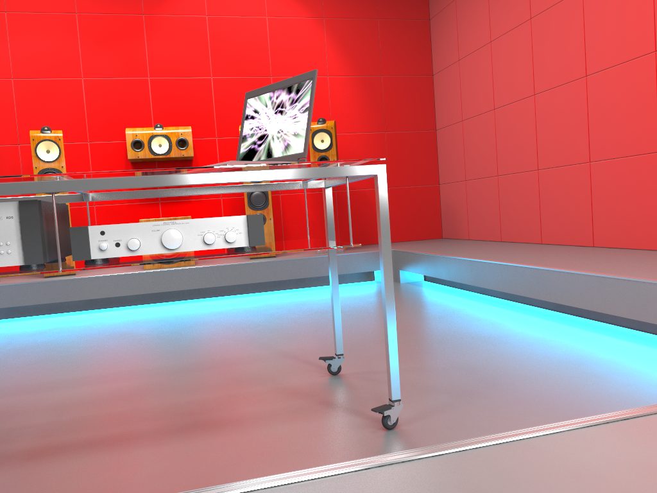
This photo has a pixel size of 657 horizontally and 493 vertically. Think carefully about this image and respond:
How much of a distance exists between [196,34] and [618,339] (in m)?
3.92

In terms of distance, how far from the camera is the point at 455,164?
16.2ft

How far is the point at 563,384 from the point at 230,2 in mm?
4168

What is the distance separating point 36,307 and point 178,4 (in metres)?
2.61

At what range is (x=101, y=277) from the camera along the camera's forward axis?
3.82 metres

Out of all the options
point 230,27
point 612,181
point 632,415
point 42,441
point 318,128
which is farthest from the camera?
point 230,27

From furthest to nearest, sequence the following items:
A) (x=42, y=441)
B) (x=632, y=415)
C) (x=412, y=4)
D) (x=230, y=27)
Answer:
(x=412, y=4) → (x=230, y=27) → (x=42, y=441) → (x=632, y=415)

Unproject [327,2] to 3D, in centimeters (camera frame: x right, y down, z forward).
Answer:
(-1, -211, 494)

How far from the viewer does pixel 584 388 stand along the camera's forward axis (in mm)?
1662

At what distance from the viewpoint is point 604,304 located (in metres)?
2.20

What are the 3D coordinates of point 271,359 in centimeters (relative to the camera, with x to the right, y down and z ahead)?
(-22, 45, 225)

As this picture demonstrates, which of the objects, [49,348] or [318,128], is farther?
[318,128]

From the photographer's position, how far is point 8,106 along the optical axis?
14.3 ft

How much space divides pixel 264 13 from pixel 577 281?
142 inches

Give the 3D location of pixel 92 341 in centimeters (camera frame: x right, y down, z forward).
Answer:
(-119, 48, 288)

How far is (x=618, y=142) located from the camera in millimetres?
3120

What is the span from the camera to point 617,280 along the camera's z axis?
2130mm

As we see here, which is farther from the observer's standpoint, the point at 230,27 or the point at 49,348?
the point at 230,27

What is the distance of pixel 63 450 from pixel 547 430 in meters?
1.24

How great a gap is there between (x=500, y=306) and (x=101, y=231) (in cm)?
229

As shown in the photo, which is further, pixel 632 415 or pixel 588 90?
pixel 588 90

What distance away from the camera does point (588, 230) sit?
3414 millimetres

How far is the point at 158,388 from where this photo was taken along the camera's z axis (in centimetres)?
197
